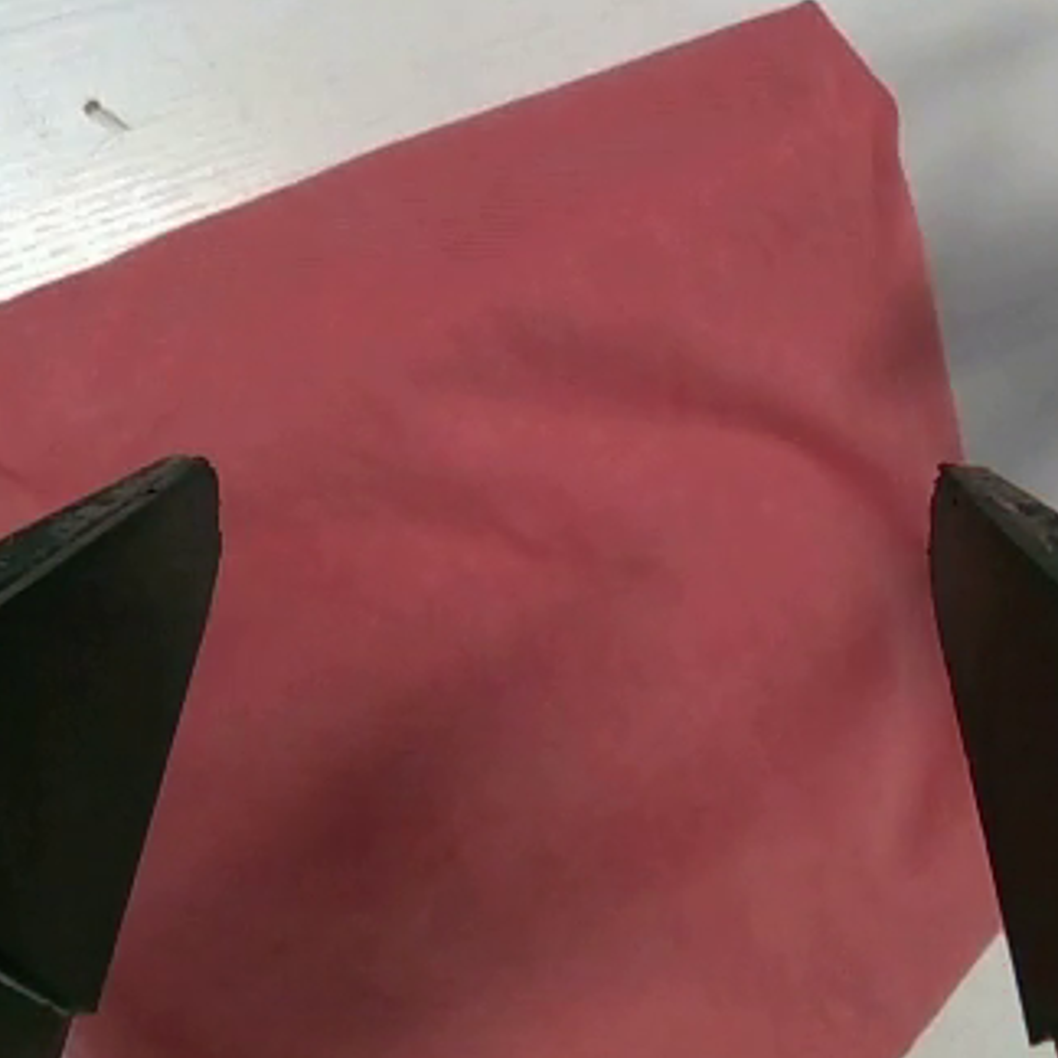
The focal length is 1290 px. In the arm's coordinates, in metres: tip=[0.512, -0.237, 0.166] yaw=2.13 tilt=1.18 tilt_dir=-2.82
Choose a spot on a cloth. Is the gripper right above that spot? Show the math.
Cloth: pixel (566, 811)
Where the gripper would land: (272, 558)
Error right in the image ≈ 0.068 m
Error up in the image ≈ -0.053 m
Image right, in the arm's axes = (cos(yaw), sin(yaw)) = (cos(2.13), sin(2.13)) = (-0.531, 0.848)
Image up, in the arm's axes = (-sin(yaw), cos(yaw)) = (-0.848, -0.531)
Move = error right * image right + error up * image up = 0.068 * (-0.531, 0.848) + (-0.053) * (-0.848, -0.531) = (0.009, 0.086) m
Goal = tip + move = (0.512, -0.237) + (0.009, 0.086) = (0.521, -0.151) m
Distance to move = sqrt(0.009^2 + 0.086^2) = 0.086 m
Lined up (within 0.02 m)? 0.086 >= 0.02, so no
